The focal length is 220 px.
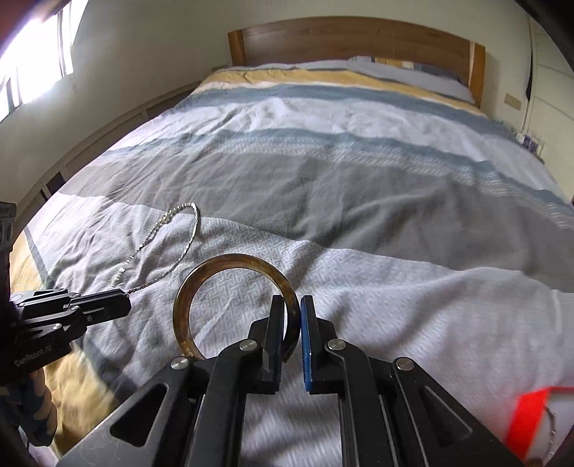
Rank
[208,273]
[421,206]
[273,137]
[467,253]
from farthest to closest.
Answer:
[273,137] → [421,206] → [467,253] → [208,273]

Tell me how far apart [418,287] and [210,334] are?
16.3cm

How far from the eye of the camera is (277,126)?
41.2cm

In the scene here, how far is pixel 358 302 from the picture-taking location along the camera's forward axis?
0.502 feet

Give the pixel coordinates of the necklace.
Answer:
(161, 223)

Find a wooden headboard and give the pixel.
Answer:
(358, 39)

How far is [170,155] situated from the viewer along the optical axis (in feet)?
1.268

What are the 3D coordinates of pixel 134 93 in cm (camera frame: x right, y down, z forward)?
(-114.2, -109.8, 100.5)

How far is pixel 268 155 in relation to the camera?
31.7 centimetres

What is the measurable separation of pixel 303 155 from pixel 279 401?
300 millimetres

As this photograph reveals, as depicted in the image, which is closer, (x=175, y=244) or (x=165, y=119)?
(x=175, y=244)

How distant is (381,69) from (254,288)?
133.4 cm

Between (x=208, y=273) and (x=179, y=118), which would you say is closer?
(x=208, y=273)

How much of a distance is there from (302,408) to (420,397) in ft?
0.281

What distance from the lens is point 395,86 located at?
0.773 m

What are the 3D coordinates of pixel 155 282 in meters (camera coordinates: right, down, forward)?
(-0.130, 0.036, 0.180)

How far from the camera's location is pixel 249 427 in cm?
10.0

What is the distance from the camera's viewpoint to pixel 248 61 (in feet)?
4.111

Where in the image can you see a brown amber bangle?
(229, 259)

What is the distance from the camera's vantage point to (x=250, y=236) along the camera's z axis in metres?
0.208
